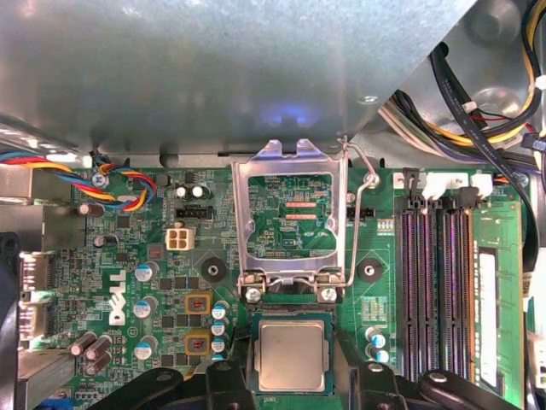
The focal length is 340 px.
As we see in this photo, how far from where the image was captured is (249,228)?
14.8cm

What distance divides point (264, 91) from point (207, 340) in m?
0.113

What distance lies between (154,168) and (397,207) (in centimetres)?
11.9

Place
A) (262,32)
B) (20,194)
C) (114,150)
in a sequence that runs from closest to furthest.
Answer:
1. (262,32)
2. (20,194)
3. (114,150)

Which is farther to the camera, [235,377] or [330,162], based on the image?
[330,162]

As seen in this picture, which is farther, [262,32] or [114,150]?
[114,150]

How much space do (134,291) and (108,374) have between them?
0.134ft

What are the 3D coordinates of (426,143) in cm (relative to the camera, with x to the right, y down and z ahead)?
(7.2, -3.1, 15.9)

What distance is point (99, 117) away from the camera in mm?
114

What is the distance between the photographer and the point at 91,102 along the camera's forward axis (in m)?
0.100

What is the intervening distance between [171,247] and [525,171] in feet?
0.556

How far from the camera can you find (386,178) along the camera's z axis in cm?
16.4

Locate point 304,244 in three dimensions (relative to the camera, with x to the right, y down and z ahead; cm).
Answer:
(1.5, 1.7, 16.3)

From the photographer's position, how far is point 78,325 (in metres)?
0.160

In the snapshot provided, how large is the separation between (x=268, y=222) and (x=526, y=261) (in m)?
0.121

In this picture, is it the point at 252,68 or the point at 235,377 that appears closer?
the point at 252,68

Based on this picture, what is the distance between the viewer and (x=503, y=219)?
0.435 feet

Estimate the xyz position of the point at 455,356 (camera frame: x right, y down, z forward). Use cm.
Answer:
(8.4, 6.8, 15.4)

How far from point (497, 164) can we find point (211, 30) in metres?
0.142

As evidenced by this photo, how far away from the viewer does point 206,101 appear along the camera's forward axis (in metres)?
0.099

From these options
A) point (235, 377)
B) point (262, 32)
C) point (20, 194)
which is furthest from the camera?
point (20, 194)

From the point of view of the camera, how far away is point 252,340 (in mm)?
146

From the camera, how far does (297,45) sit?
2.68 inches
